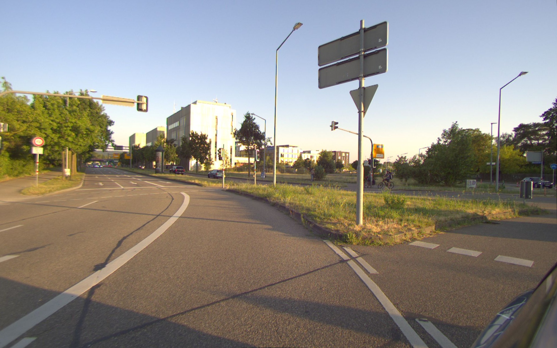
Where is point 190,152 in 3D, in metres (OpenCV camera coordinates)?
(-21.49, -4.50, 73.22)

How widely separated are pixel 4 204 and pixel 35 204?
1.54 metres

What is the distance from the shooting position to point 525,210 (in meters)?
11.2

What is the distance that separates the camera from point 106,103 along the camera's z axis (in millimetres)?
17018

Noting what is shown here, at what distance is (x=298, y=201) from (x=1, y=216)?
33.0ft

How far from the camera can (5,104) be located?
23619mm

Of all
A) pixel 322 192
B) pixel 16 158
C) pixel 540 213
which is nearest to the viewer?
pixel 540 213

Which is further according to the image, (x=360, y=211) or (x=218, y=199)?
(x=218, y=199)

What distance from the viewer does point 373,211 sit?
8.69 meters

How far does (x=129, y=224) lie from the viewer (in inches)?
319

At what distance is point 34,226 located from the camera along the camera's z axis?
7.91m

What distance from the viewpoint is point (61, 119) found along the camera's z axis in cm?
2830

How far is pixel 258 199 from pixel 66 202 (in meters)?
8.90

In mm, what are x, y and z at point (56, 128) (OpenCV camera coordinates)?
(-20660, -3887, 27238)

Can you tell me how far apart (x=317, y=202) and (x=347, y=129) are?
62.4 feet

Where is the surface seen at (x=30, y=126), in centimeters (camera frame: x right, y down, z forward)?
(-2103, -363, 2484)

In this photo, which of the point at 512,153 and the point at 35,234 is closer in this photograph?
the point at 35,234

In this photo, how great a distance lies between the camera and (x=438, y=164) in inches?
1365

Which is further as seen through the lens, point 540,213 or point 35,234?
point 540,213

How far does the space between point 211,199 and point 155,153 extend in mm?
42038

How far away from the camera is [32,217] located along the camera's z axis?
942 centimetres

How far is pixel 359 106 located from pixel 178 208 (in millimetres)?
7814

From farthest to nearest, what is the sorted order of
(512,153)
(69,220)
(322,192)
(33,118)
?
1. (512,153)
2. (33,118)
3. (322,192)
4. (69,220)
